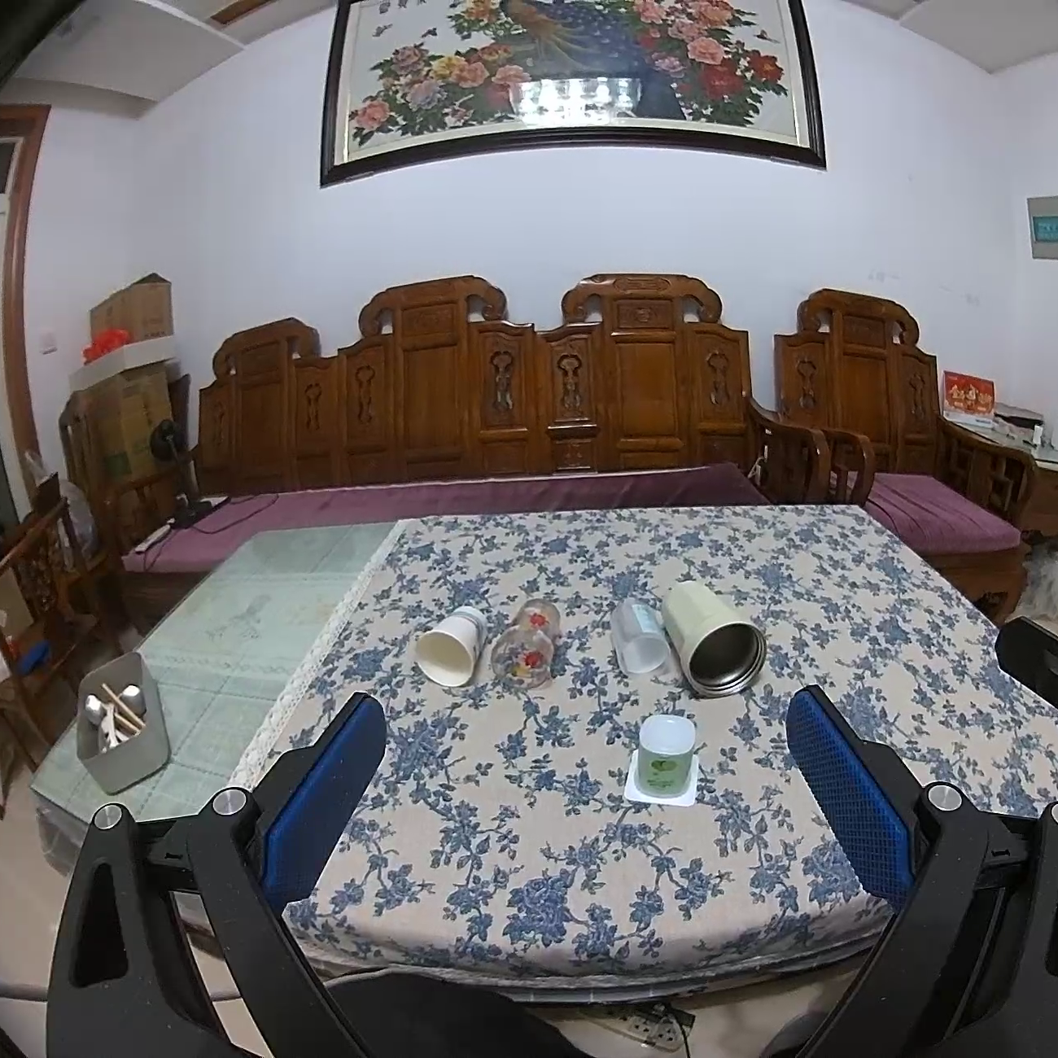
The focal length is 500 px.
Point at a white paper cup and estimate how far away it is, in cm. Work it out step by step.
Position in the image: (450, 648)
Opposite edges: (424, 634), (479, 654)
Apparent span = √((479 - 424)² + (654 - 634)²) = 59 px
Actual span ≈ 6.4 cm
Distance = focal length × actual span / apparent span = 500 × 6.4 / 59 = 54.2 cm
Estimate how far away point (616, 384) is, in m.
1.54
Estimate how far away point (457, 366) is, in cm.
152.6
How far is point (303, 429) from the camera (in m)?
1.56
